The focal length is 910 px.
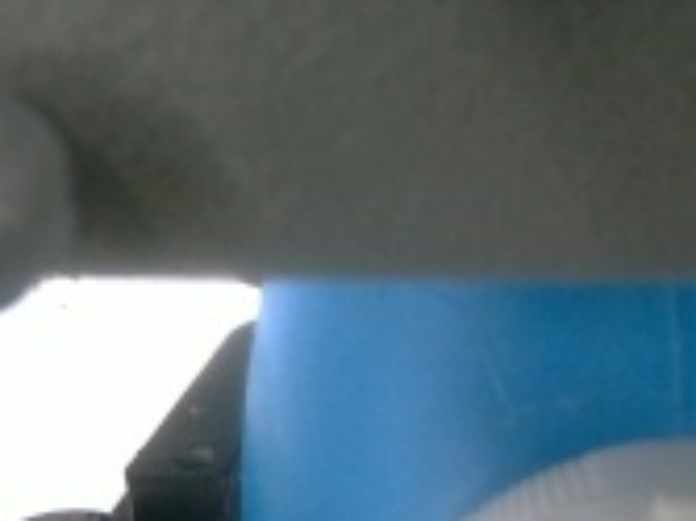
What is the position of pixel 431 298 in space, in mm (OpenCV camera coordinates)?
(7, 3, 69)

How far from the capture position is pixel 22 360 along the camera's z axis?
32.4cm

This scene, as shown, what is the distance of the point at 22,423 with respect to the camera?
0.326 meters

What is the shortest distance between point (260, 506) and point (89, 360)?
0.261 metres

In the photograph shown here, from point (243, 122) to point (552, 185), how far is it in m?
0.015

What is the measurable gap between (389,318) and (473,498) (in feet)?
0.049

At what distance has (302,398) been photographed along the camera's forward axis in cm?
7.2

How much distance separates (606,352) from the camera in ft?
0.213

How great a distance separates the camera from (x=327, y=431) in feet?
0.231

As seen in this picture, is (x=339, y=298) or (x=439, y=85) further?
(x=339, y=298)

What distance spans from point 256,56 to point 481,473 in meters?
0.036

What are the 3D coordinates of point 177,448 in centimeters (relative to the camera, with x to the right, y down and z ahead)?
(-1.4, 1.6, 8.0)

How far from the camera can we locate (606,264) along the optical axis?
4.8 centimetres

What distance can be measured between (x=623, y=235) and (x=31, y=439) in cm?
31.1

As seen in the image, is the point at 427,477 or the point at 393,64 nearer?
the point at 393,64

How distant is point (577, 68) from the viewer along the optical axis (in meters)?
0.042

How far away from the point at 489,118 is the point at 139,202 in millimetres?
18

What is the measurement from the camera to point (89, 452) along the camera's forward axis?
32.5 cm

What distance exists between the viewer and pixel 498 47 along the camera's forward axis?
0.136 feet

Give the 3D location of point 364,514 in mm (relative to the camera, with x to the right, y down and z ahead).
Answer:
(1, 19, 68)
